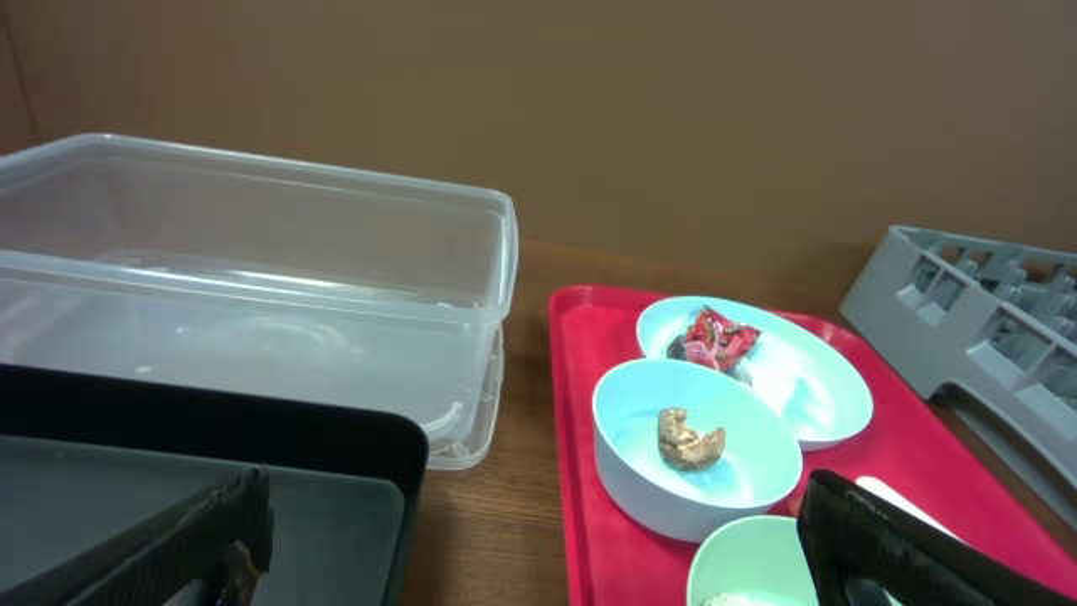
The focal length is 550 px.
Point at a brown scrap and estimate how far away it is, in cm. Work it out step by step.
Location: (690, 440)
Edges: (658, 427), (717, 457)
Size in the image = √((717 − 658)² + (457 − 427)²) = 66 px
Real size ≈ 3.8 cm
Depth = focal length × real size ÷ size in the image = 550 × 3.8 ÷ 66 = 31.7 cm
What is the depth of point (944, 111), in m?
0.537
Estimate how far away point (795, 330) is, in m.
0.487
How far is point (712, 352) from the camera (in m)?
0.441
